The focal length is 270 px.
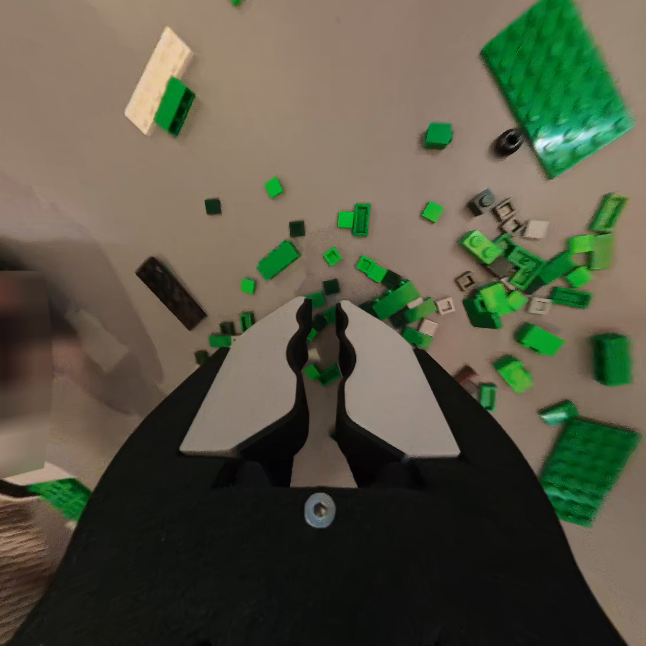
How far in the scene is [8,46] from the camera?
6.17 inches

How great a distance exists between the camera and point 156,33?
0.141 meters

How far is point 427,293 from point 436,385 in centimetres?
7.8

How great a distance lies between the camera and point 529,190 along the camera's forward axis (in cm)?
12.8

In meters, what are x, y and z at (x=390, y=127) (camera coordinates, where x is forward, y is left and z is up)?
(0.132, -0.033, 0.095)

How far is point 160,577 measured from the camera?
1.64 inches

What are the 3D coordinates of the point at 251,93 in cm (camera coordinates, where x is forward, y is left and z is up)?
(14.0, 3.7, 11.8)

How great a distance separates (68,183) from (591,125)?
0.280 meters

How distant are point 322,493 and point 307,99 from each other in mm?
167

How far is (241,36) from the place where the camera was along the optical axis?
0.134 metres

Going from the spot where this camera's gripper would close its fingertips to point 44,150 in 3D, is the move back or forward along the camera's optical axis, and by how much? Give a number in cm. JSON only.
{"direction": "forward", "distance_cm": 2.6}

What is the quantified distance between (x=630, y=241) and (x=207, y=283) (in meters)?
0.219

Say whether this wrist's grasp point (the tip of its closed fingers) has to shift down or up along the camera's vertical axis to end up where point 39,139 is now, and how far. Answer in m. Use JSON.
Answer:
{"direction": "up", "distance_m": 0.104}

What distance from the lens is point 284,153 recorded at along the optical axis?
0.144m

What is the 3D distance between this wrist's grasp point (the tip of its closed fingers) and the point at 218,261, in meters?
0.073

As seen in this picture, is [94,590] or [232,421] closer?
[94,590]

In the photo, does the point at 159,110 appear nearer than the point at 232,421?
No

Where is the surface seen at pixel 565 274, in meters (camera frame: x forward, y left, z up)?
(0.132, -0.118, 0.024)

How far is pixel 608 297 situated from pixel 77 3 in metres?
0.312

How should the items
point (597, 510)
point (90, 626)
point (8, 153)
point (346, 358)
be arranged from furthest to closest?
point (8, 153) > point (597, 510) > point (346, 358) > point (90, 626)

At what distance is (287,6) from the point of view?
12.8 cm

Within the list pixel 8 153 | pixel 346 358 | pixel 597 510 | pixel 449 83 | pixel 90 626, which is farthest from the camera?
pixel 8 153

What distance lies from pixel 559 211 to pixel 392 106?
0.305 feet

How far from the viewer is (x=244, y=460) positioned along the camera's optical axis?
0.062 m

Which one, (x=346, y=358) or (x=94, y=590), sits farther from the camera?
(x=346, y=358)

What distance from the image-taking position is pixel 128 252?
0.176m

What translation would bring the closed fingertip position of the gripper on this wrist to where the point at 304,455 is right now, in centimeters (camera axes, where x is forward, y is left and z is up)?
(4.6, 1.3, -10.2)
